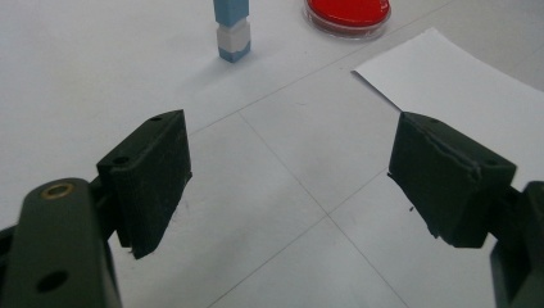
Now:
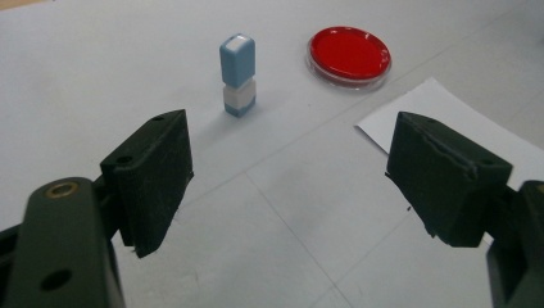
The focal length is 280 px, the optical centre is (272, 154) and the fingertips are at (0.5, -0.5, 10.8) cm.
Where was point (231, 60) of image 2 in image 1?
[224, 1]
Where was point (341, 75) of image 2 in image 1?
[339, 22]
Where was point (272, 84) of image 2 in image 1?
[268, 32]
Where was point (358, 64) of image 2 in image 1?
[356, 11]
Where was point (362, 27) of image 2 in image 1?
out of view
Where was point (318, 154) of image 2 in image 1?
[314, 96]
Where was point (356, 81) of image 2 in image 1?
[354, 28]
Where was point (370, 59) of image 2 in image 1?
[368, 6]
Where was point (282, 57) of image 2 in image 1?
[279, 8]
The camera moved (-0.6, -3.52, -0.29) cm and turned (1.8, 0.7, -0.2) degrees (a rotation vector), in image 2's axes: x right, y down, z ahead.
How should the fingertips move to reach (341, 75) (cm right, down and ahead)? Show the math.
Match in image 1: (339, 22)
Lens distortion: small
Corrected for the turn = (339, 22) rotated by (-1.8, -0.7, 0.2) degrees = (335, 33)
Parallax in y = 33 - 75 = -42 px
Pixels from centre = 33 - 154 = -121 px
Depth = (focal length * move down - pixels from centre * move ahead) / parallax = (280 * (-3.52) - (-121) * (-0.29)) / (-42) = (-985.6 - 35.09) / (-42) = -1020.69 / (-42) = 24.3 cm
Right of the camera = (x - centre x) * depth / focal length = (341 - 272) * 24.3 / 280 = 6.0 cm
Down from the camera = (y - centre y) * depth / focal length = (75 - 154) * 24.3 / 280 = -6.9 cm
From the fingertips = (right, down, depth) - fingertips = (6.0, -6.9, 24.3) - (0.5, -0.5, 10.8) = (5.5, -6.4, 13.5) cm
Would the fingertips close on that exact spot? no
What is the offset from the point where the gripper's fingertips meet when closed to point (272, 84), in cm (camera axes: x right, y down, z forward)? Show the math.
Match in image 1: (268, 32)
Lens distortion: small
Corrected for the turn = (268, 32) rotated by (-1.8, -0.7, 0.2) degrees = (265, 42)
Parallax in y = 42 - 84 = -42 px
Pixels from centre = 42 - 154 = -112 px
Depth = (focal length * move down - pixels from centre * move ahead) / parallax = (280 * (-3.52) - (-112) * (-0.29)) / (-42) = (-985.6 - 32.48) / (-42) = -1018.08 / (-42) = 24.2 cm
Right of the camera = (x - centre x) * depth / focal length = (272 - 272) * 24.2 / 280 = 0.0 cm
Down from the camera = (y - centre y) * depth / focal length = (84 - 154) * 24.2 / 280 = -6.0 cm
From the fingertips = (right, down, depth) - fingertips = (0.0, -6.0, 24.2) - (0.5, -0.5, 10.8) = (-0.5, -5.5, 13.4) cm
Would the fingertips close on that exact spot? no
